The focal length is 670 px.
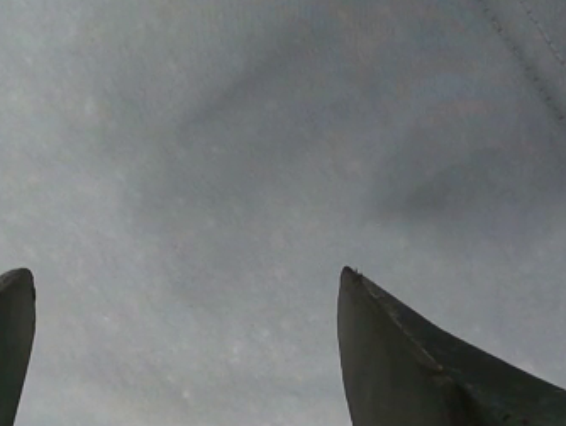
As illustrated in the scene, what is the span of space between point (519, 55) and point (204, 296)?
0.327 ft

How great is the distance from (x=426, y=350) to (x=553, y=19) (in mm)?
87

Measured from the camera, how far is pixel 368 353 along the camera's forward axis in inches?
4.77

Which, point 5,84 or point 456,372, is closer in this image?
point 456,372

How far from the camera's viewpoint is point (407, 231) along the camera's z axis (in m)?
0.17

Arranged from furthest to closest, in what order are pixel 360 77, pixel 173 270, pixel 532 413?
pixel 173 270
pixel 360 77
pixel 532 413

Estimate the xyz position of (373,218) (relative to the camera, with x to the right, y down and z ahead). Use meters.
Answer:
(0.022, 0.001, 0.171)

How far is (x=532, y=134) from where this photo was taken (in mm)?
158

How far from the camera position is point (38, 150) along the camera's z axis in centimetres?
17.5

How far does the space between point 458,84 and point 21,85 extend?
0.357 feet

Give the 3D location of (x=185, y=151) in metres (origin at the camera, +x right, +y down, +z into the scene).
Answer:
(-0.025, -0.016, 0.170)

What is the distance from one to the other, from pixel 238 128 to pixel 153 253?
4.4cm

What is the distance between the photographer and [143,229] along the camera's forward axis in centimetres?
18.1

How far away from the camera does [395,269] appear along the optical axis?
17.6 cm

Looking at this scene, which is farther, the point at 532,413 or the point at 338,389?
the point at 338,389

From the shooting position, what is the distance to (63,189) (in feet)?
0.59

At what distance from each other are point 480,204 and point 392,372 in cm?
7.3

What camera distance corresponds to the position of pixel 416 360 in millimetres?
96

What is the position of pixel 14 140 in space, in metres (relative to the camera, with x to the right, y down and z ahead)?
(-0.073, -0.020, 0.175)

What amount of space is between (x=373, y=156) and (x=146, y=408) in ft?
0.35

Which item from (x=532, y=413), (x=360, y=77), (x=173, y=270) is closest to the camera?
(x=532, y=413)

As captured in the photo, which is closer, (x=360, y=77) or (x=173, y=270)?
(x=360, y=77)

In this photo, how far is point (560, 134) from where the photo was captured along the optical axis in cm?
15.8
